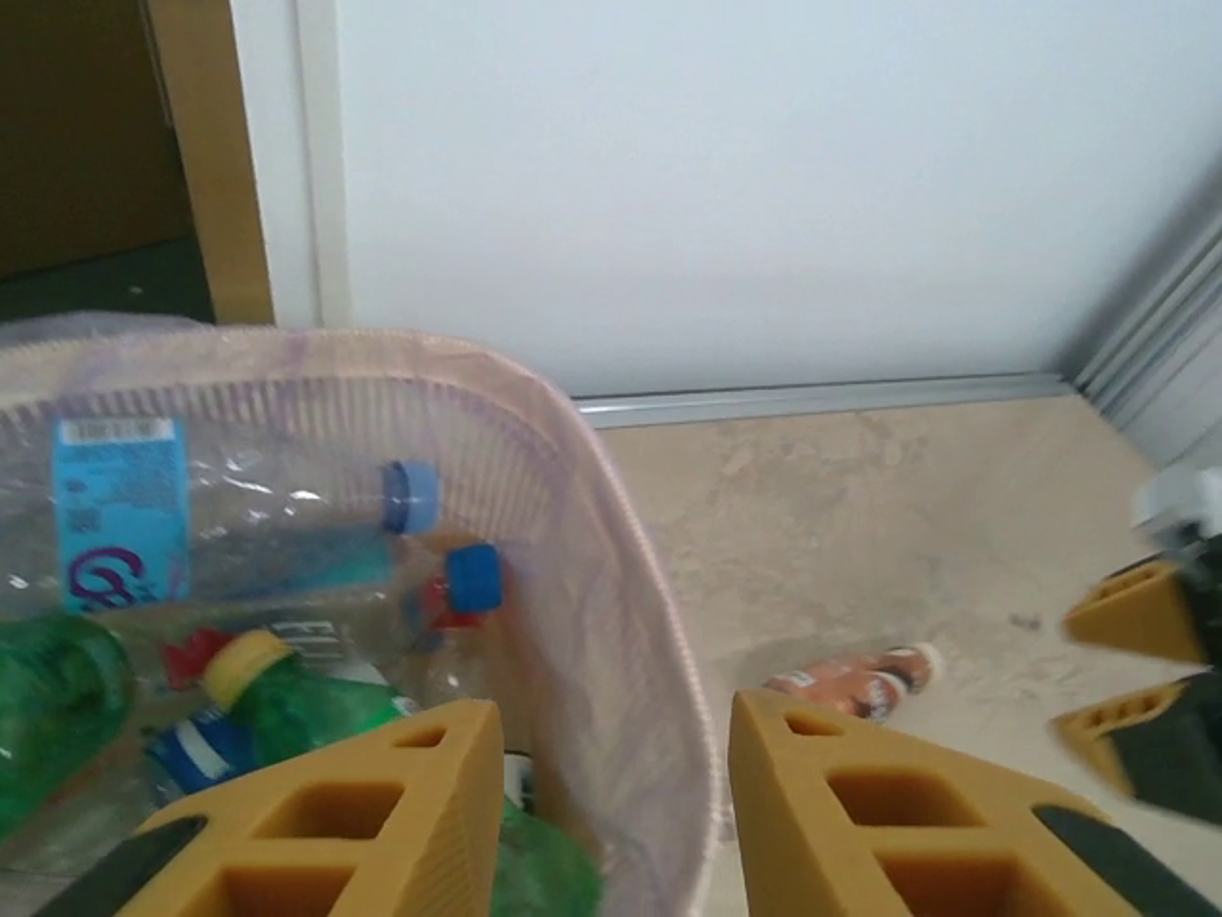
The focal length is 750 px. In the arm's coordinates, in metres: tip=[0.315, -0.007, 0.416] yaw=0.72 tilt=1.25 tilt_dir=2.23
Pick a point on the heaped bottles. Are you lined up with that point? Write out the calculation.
Heaped bottles: pixel (308, 717)
Going straight down, the gripper lands: below the image
Error right in the image ≈ -0.075 m
Error up in the image ≈ 0.077 m
Image right, in the arm's axes = (cos(yaw), sin(yaw)) = (cos(0.72), sin(0.72)) = (0.752, 0.659)
Image up, in the arm's axes = (-sin(yaw), cos(yaw)) = (-0.659, 0.752)
Move = error right × image right + error up × image up = -0.075 × (0.752, 0.659) + 0.077 × (-0.659, 0.752) = (-0.107, 0.008) m
New position = tip + move = (0.315, -0.007) + (-0.107, 0.008) = (0.208, 0.001) m
Length of the move = √((-0.107)² + 0.008²) = 0.107 m
Lined up (within 0.02 m)? 0.107 ≥ 0.02, so no
